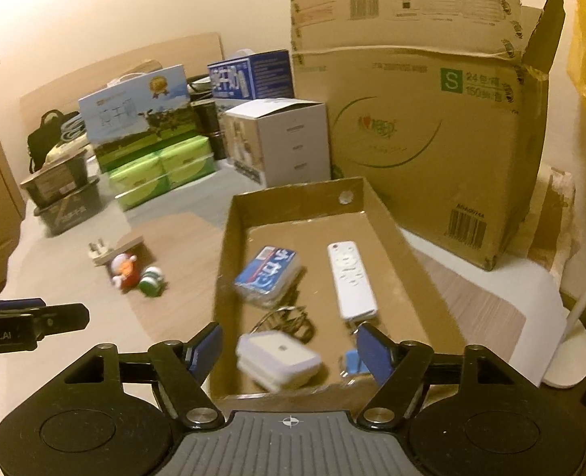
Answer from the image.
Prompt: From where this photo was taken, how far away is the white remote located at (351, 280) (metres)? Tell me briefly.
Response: Close to 0.347 metres.

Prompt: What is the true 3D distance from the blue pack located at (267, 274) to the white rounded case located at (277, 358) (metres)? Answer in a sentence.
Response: It comes to 0.130 metres.

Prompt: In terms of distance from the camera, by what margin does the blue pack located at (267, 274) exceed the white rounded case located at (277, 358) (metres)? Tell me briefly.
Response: 0.116 metres, approximately.

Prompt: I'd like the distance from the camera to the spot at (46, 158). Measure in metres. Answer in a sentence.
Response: Its depth is about 0.961 metres.

